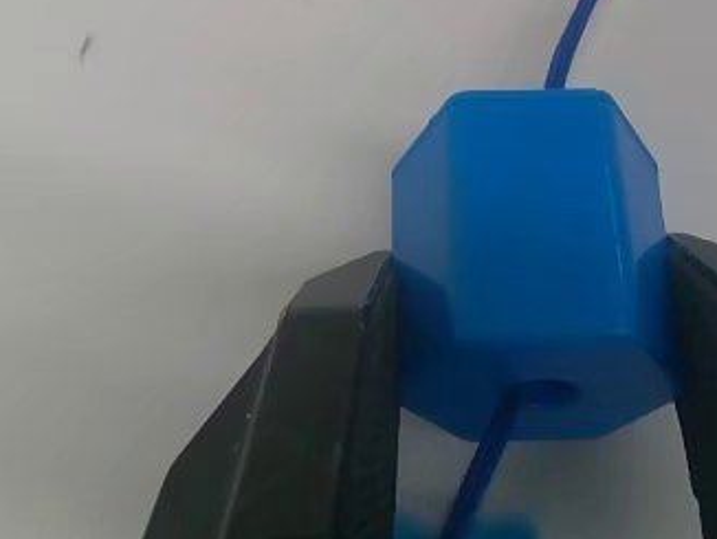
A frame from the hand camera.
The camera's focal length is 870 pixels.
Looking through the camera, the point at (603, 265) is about 8.4 cm away.
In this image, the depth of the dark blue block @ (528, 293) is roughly 8.3 cm.
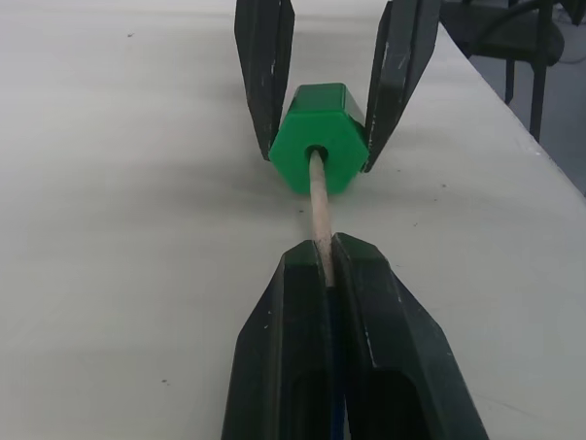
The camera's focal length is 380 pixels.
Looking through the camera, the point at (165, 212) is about 11.7 cm away.
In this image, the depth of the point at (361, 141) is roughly 10.9 cm.
